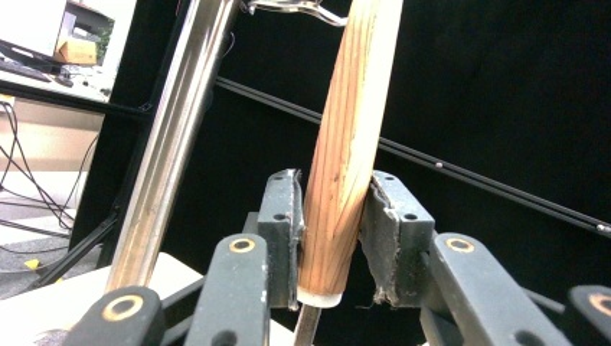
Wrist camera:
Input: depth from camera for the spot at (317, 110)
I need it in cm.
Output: It's 109.9 cm away.
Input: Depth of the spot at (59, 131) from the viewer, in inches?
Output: 53.2 in from the camera.
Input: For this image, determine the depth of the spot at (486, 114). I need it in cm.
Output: Its depth is about 95.5 cm.
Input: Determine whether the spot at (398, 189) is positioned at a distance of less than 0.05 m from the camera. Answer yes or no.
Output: No.
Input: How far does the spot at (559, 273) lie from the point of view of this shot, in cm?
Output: The camera is 89.7 cm from the spot at (559, 273).
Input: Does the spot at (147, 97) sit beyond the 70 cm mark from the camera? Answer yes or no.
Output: Yes.
